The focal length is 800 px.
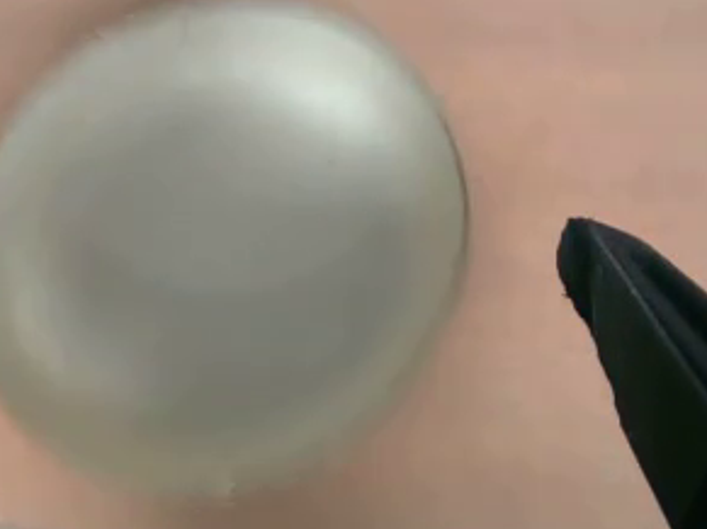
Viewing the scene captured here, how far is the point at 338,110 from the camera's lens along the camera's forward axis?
255 millimetres

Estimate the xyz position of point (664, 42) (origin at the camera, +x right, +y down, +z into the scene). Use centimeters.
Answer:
(9.6, -7.0, 27.1)

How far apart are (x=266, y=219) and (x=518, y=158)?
0.263 ft

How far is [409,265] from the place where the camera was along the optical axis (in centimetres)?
24.5

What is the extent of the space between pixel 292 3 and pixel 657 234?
0.484ft

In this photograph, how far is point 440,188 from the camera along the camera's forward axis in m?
0.25

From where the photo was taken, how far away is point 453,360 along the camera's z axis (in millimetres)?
234

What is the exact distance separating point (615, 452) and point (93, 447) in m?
0.14

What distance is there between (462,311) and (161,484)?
10.0cm

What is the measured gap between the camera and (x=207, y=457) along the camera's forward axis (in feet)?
0.75

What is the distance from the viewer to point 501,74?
0.27m

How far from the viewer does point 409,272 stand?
0.801 ft

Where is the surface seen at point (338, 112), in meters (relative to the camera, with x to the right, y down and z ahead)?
(-0.005, -0.048, 0.255)

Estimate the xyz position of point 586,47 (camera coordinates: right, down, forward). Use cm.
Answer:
(7.3, -7.0, 27.3)

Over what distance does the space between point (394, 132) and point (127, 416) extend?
11.9 cm

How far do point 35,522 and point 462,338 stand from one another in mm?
136

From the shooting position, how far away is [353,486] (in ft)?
0.73

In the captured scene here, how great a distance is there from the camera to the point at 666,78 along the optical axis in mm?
266
